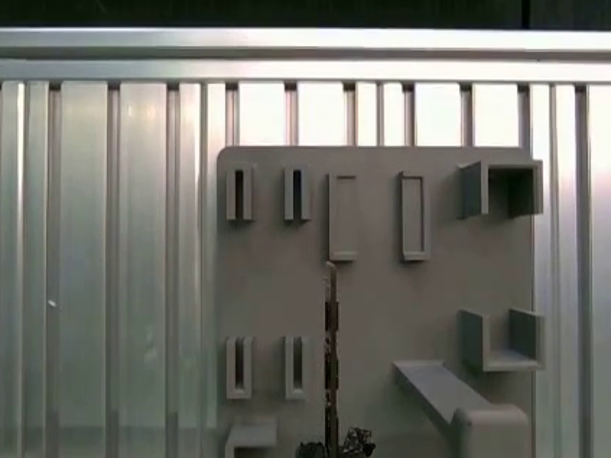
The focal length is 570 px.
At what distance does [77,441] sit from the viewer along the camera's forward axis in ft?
1.218

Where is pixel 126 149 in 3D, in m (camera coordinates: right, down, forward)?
(-0.119, -0.053, 0.377)

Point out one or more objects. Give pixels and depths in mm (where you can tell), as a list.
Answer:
- ram (331, 335)
- holder block (382, 309): 375 mm

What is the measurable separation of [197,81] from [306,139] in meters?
0.083

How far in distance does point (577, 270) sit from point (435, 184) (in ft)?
0.372

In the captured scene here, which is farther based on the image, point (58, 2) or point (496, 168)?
point (58, 2)

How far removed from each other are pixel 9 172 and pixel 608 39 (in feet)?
1.351

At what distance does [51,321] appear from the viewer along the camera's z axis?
1.219 feet

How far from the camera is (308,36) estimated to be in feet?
1.256

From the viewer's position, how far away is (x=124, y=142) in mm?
377

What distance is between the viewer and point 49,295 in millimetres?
372

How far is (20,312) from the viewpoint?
14.59 inches

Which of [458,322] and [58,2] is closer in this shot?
[458,322]

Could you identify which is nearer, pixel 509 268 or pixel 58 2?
pixel 509 268

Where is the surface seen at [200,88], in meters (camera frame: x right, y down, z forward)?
(-0.071, -0.094, 0.381)

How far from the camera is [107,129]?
37.8 centimetres

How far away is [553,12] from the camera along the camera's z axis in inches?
48.26

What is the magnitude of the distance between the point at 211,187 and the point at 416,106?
5.79 inches
